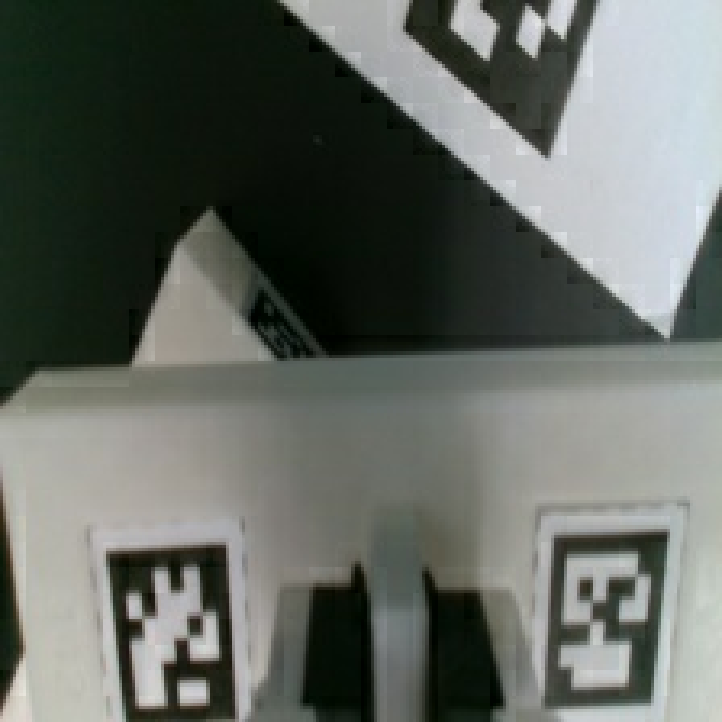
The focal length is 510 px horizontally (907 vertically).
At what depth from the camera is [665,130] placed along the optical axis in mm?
152

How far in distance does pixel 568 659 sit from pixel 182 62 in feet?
0.422

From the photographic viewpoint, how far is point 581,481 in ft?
0.271

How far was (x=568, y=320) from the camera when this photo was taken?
16.2cm

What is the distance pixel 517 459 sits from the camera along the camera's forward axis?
0.082 meters

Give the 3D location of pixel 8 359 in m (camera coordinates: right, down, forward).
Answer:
(-0.111, 0.001, 0.158)

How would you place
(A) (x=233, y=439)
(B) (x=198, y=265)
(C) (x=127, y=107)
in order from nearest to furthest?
(A) (x=233, y=439), (B) (x=198, y=265), (C) (x=127, y=107)

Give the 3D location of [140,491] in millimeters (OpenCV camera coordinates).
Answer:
(-36, 12, 80)

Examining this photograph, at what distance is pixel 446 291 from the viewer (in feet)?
0.521

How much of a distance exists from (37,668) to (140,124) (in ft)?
0.304

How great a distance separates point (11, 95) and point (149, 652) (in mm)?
113

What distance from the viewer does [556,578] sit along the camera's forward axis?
0.278 feet

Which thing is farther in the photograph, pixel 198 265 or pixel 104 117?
pixel 104 117

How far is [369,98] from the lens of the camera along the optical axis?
5.82 inches

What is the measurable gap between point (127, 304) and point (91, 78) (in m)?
0.037

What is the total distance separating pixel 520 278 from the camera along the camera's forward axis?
0.159m

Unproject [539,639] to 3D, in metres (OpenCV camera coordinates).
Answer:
(0.029, 0.027, 0.086)

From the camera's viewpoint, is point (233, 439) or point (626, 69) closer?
point (233, 439)

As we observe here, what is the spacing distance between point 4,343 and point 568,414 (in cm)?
16.3

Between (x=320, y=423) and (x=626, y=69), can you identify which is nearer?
(x=320, y=423)

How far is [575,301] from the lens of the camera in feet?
0.528

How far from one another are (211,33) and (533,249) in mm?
102

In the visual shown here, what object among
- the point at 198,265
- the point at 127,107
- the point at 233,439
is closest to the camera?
the point at 233,439
